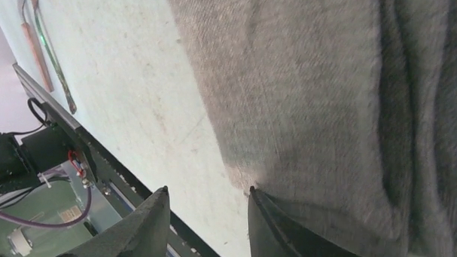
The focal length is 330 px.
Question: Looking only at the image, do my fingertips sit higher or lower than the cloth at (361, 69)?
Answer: Lower.

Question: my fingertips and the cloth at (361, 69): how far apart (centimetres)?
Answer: 8.4 centimeters.

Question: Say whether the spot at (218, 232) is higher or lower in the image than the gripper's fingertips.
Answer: Lower.

